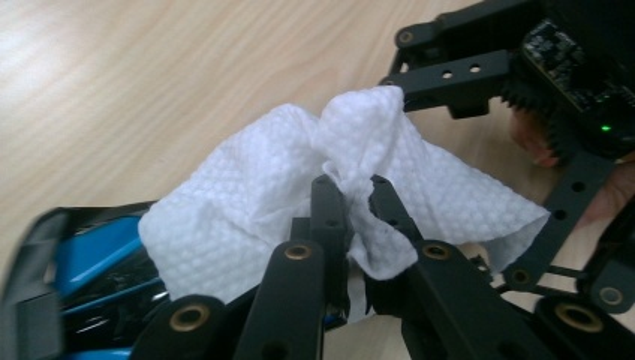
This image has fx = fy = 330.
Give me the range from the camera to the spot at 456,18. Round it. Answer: About 0.12 metres from the camera.
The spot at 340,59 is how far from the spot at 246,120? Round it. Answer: roughly 0.08 metres
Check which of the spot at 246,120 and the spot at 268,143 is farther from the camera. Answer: The spot at 246,120 is deeper.
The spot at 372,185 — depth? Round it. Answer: Roughly 0.09 metres from the viewpoint.
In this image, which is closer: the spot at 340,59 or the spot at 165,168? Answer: That would be the spot at 165,168.
